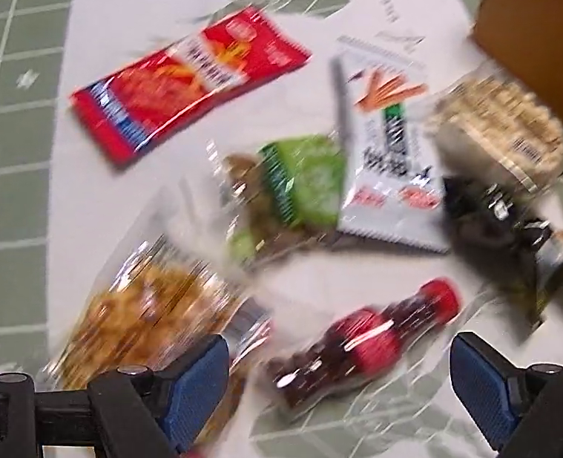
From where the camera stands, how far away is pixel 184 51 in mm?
328

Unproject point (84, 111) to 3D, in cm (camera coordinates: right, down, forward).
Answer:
(-11.6, -6.7, 30.3)

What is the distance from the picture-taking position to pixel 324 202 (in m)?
0.271

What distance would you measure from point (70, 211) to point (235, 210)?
94 millimetres

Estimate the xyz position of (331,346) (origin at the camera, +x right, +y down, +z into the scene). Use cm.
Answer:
(2.1, 5.1, 23.8)

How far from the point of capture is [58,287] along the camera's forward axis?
0.265 m

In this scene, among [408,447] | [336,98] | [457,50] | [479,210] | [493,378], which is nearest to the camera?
[493,378]

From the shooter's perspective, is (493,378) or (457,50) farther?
(457,50)

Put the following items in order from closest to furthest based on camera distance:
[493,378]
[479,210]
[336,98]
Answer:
[493,378]
[479,210]
[336,98]

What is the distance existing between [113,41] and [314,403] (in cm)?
26.1

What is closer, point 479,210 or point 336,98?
point 479,210

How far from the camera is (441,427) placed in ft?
0.807

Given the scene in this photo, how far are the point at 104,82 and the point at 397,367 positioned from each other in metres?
0.231

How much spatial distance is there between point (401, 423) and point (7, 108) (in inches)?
11.49

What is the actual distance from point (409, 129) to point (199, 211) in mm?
128

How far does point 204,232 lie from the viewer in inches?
11.22

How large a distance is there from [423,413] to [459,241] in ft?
0.320

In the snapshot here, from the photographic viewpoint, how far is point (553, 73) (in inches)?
12.66

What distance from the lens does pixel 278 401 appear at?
24.1 cm

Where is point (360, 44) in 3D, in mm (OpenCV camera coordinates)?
(50, -119, 339)

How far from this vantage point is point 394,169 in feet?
0.960

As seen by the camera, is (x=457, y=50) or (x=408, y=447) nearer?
(x=408, y=447)

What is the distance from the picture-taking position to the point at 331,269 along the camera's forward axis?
28.1cm
